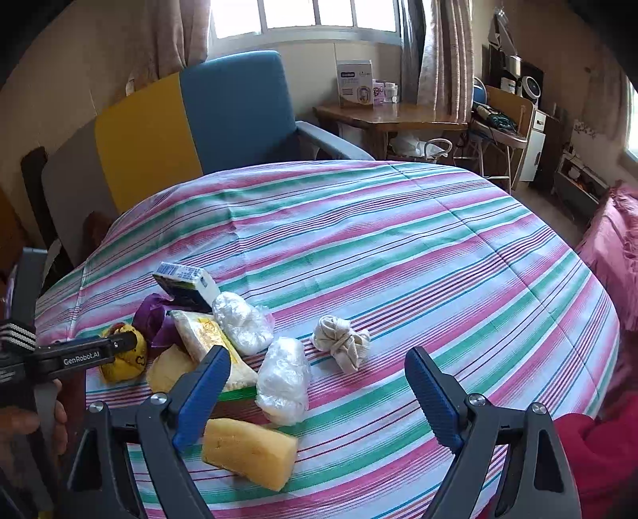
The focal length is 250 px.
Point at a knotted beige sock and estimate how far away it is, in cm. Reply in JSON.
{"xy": [343, 345], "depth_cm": 20.3}
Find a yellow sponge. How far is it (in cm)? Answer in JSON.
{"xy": [249, 453], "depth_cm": 11.1}
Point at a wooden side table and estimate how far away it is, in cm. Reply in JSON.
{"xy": [391, 115], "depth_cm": 75.8}
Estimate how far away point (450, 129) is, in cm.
75.0
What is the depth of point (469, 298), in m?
0.241
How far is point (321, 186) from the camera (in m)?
0.417
